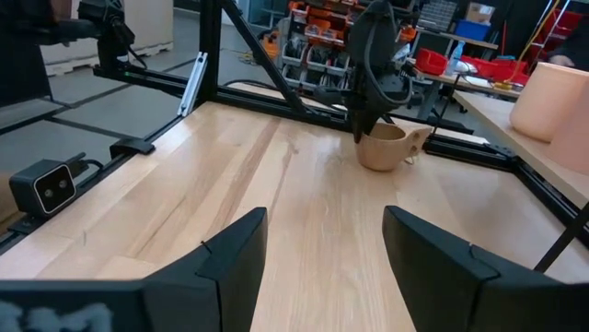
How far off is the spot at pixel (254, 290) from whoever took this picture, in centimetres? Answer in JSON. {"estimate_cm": 8.6}
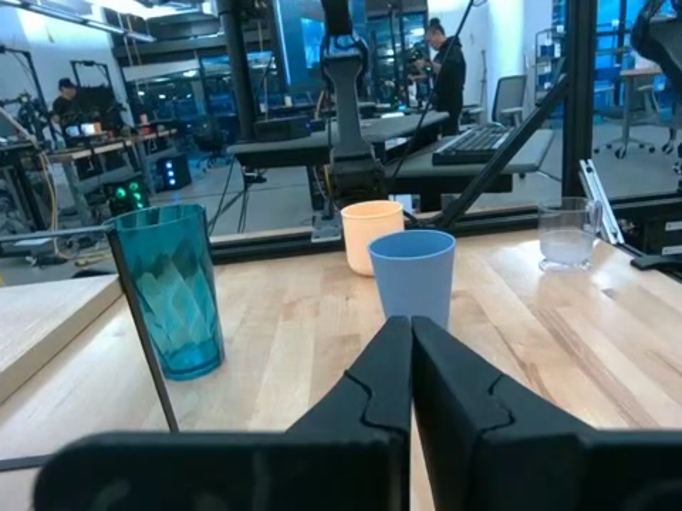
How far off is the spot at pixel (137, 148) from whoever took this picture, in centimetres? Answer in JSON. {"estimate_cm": 529.7}
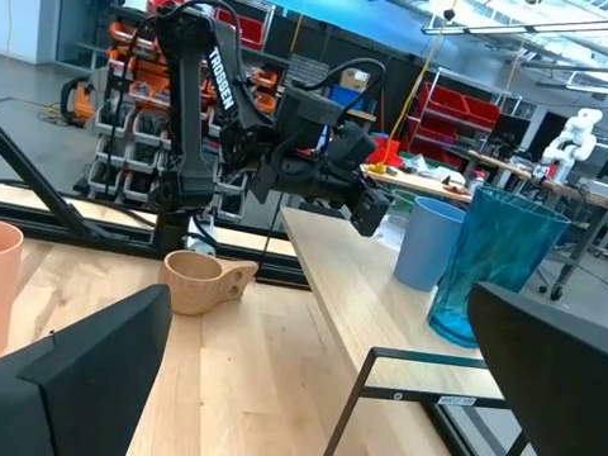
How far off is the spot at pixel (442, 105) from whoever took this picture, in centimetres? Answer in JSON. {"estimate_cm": 481.8}
